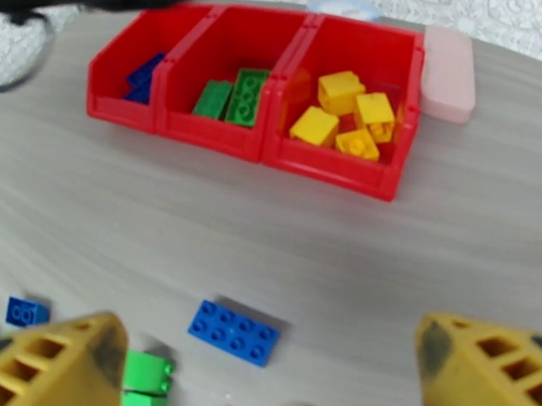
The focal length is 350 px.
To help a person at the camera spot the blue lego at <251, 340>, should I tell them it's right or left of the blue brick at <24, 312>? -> Right.
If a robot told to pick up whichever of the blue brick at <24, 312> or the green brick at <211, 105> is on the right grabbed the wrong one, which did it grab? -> The blue brick.
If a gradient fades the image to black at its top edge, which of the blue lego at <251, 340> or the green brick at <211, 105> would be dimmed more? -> The green brick.
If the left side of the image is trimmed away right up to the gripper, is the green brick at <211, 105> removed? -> Yes.
